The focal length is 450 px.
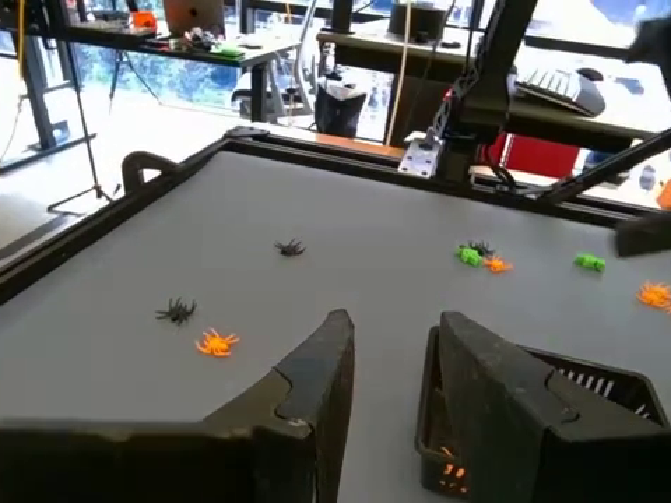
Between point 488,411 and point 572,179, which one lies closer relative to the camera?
point 488,411

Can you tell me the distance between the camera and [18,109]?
271.9 cm

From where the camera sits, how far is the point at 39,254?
43.1 centimetres

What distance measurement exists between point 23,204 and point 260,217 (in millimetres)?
2093

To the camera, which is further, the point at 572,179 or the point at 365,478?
the point at 572,179

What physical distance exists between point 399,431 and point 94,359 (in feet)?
0.779

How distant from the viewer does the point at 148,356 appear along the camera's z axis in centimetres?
35.7

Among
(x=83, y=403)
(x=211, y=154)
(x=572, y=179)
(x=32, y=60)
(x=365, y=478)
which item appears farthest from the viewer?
(x=32, y=60)

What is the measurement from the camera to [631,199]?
702 millimetres

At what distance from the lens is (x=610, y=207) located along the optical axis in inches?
26.31

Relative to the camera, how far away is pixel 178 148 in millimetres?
2800

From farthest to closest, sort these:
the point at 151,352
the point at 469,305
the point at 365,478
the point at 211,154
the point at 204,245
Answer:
the point at 211,154 > the point at 204,245 > the point at 469,305 > the point at 151,352 > the point at 365,478

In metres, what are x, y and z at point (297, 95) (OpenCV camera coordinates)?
(-0.228, -0.922, 2.688)

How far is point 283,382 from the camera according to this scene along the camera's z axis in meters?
0.070

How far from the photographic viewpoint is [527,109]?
0.971 metres

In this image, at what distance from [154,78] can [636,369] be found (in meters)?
3.629

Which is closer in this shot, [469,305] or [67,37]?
[469,305]

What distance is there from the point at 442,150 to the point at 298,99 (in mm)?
2209

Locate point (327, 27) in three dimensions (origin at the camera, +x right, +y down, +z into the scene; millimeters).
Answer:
(-19, -534, 1079)

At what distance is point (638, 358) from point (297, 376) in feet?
1.492

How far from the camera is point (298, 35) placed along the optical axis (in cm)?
265.3

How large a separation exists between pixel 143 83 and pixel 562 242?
3459 mm

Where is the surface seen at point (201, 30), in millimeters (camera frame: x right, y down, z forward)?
(-610, -1011, 2071)
